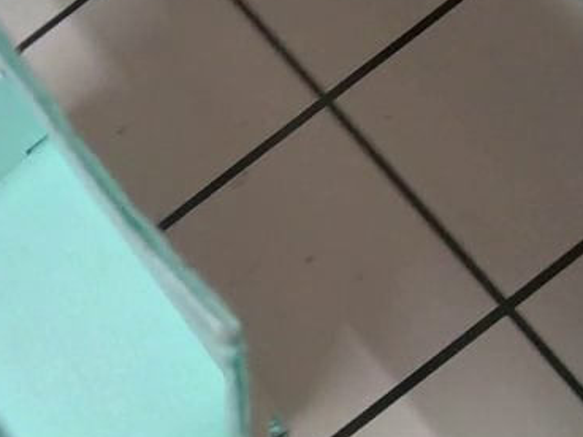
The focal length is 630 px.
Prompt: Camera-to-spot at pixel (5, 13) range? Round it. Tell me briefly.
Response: Roughly 10 inches.

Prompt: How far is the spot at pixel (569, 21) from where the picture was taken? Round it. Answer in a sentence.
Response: The camera is 10 inches from the spot at pixel (569, 21).

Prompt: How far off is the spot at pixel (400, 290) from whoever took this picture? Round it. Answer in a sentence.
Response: That's 9 inches.

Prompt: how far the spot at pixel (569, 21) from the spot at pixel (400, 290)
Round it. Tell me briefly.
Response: Just about 5 inches.

